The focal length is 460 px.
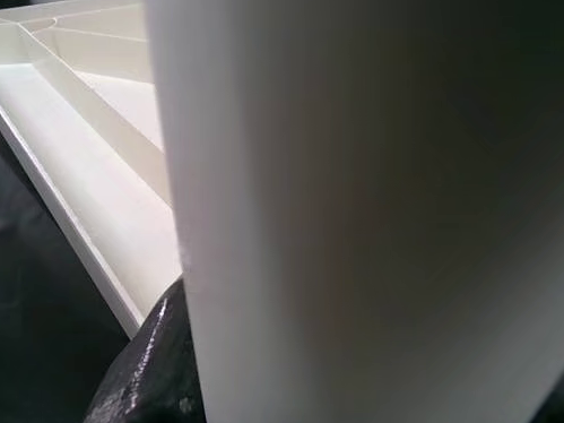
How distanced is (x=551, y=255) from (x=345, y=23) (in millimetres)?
35

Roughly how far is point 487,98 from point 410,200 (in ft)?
0.04

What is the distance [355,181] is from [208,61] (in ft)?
0.07

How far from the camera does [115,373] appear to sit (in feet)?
0.20

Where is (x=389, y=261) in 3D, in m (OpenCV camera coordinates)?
(0.012, 0.006, 0.052)

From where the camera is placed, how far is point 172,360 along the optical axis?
0.201 feet

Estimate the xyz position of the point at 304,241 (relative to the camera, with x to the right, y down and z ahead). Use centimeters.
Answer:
(0.3, 0.3, 5.4)

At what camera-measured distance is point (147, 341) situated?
64 millimetres

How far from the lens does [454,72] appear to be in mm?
43

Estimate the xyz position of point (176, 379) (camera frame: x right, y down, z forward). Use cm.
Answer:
(-1.4, 2.2, 6.0)

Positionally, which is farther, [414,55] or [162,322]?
[162,322]

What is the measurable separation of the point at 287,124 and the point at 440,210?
0.061 feet

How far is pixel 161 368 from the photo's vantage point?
60 mm

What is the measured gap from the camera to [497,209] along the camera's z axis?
1.91 inches

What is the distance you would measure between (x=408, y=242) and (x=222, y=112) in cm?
2.5

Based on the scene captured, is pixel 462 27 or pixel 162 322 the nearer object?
pixel 462 27

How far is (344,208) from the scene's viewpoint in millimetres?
51

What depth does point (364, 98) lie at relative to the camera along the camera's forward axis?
4.6 cm

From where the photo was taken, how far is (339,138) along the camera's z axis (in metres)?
0.05
